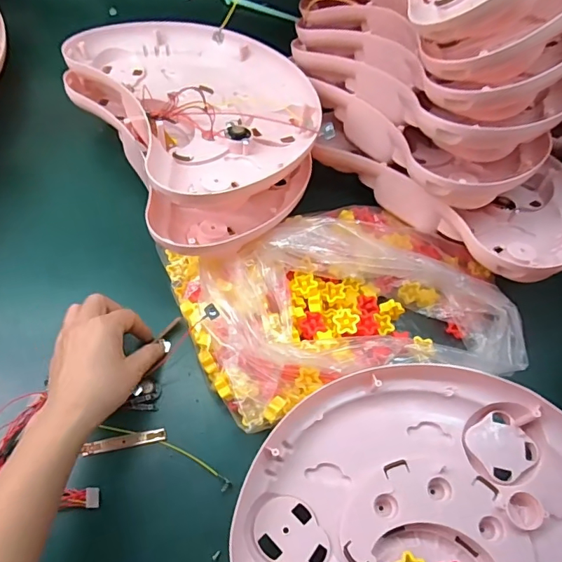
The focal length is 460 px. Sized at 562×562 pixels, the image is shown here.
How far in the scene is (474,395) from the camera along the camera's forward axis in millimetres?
428

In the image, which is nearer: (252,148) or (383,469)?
(383,469)

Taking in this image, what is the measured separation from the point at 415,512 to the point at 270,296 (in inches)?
9.39

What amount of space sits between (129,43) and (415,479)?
60.9 cm

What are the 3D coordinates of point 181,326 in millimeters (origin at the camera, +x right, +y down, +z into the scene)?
(-108, 51, 487)

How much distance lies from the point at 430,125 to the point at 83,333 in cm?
35.6

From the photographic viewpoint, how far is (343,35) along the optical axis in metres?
0.60

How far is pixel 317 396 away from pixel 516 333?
0.678 feet

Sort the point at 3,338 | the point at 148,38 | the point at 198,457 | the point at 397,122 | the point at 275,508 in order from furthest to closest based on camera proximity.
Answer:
the point at 148,38
the point at 397,122
the point at 3,338
the point at 198,457
the point at 275,508

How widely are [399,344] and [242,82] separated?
384 millimetres

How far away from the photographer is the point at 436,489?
40.4 centimetres

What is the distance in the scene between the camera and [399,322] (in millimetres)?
522

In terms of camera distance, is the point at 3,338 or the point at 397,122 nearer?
the point at 3,338

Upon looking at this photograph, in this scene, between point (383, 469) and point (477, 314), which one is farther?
point (477, 314)

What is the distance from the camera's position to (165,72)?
0.62 metres

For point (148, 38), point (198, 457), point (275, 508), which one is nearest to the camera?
point (275, 508)

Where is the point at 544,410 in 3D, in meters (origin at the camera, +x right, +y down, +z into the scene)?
(0.236, 0.120, 0.416)

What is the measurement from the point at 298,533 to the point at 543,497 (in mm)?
224

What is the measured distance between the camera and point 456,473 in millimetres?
400

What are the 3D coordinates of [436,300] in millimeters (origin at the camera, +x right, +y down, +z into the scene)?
(171, 26, 525)

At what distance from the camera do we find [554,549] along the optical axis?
1.240 ft

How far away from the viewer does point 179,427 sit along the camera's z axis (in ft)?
1.41

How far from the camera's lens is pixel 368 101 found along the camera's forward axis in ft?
1.88
